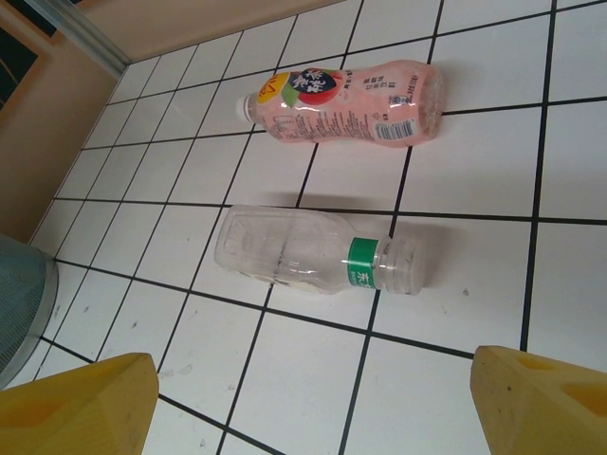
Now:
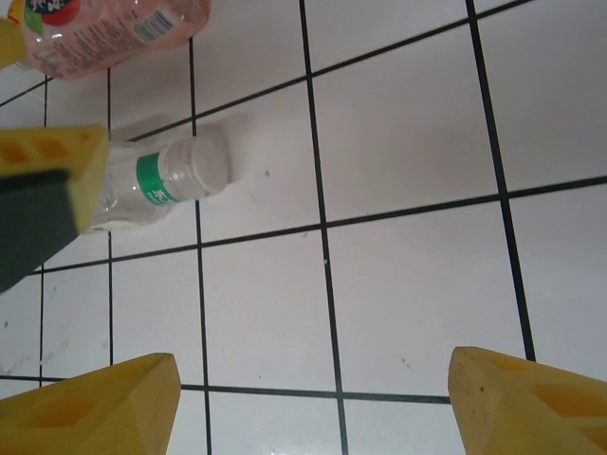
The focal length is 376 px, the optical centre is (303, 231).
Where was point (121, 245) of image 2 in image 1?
[280, 300]
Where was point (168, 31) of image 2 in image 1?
[405, 137]
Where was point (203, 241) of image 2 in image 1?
[374, 330]
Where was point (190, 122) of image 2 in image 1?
[390, 216]
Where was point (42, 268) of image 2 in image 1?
[189, 288]
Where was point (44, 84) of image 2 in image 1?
[248, 134]
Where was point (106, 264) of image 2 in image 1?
[259, 311]
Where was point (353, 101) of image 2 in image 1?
[582, 260]
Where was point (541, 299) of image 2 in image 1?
out of view
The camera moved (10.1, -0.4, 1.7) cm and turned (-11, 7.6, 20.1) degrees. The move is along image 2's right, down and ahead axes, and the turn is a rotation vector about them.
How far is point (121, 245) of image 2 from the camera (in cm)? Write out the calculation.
Match in image 1: (280, 300)
Lens distortion: small
Without the rotation = (280, 300) rotated by (11, -7.6, -20.1) degrees = (244, 241)
Parallax in x = 244 - 121 = 123 px
Pixels from centre = 244 - 303 = -59 px
Depth = (focal length * move right - pixels from centre * move ahead) / parallax = (376 * 10.1 - (-59) * 1.7) / 123 = (3797.6 - (-100.3)) / 123 = 3897.9 / 123 = 31.7 cm
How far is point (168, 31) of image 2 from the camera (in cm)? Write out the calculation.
Match in image 1: (405, 137)
Lens distortion: small
Without the rotation = (405, 137) rotated by (11, -7.6, -20.1) degrees = (306, 37)
Parallax in x = 306 - 168 = 138 px
Pixels from centre = 306 - 303 = 3 px
Depth = (focal length * move right - pixels from centre * move ahead) / parallax = (376 * 10.1 - 3 * 1.7) / 138 = (3797.6 - 5.1) / 138 = 3792.5 / 138 = 27.5 cm
